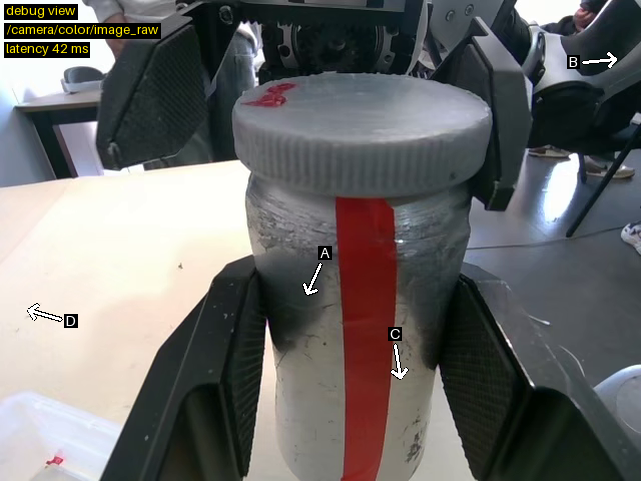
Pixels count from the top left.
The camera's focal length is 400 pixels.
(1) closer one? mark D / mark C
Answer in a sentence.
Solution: Measured from the camera, the closer of mark D and mark C is mark C.
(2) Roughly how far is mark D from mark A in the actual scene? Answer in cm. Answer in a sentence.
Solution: The direct distance between mark D and mark A works out to 37.2 centimeters.
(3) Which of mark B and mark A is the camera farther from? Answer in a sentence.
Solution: Checking mark B against mark A, the farther from the camera turns out to be mark B.
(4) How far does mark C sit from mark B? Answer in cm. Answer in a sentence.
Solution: Mark B and mark C are 33.3 centimeters apart.
